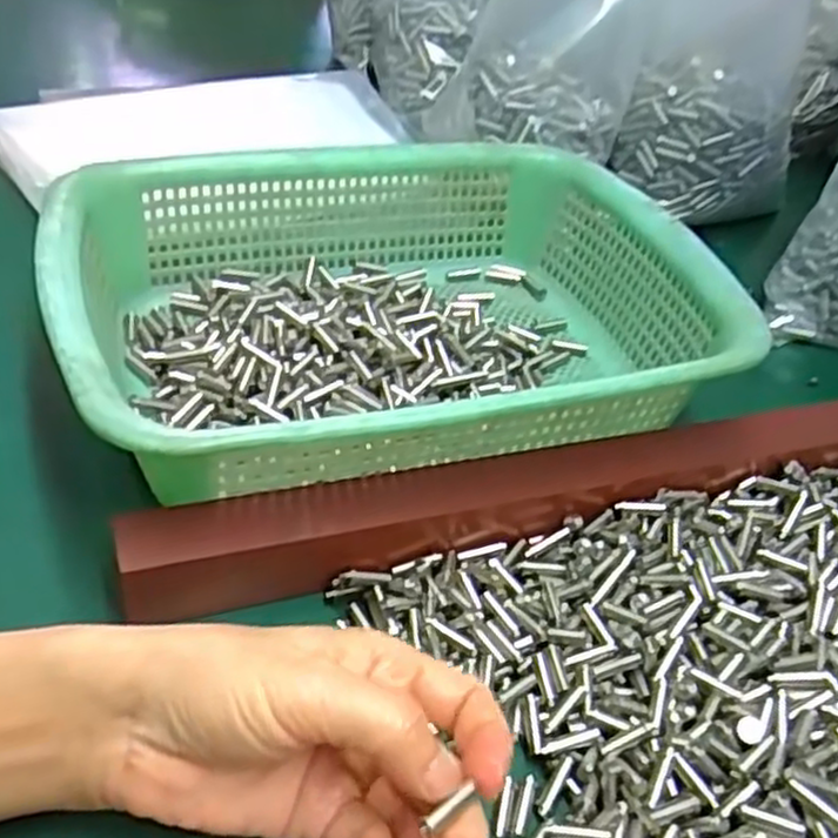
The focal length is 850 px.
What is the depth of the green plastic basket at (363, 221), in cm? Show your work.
Edges: (55, 363), (725, 265)
Physical size ≈ 32.4 cm
Apparent size = √((725 - 55)² + (363 - 265)²) = 677 px
Depth = focal length · physical size / apparent size = 850 · 32.4 / 677 = 40.7 cm
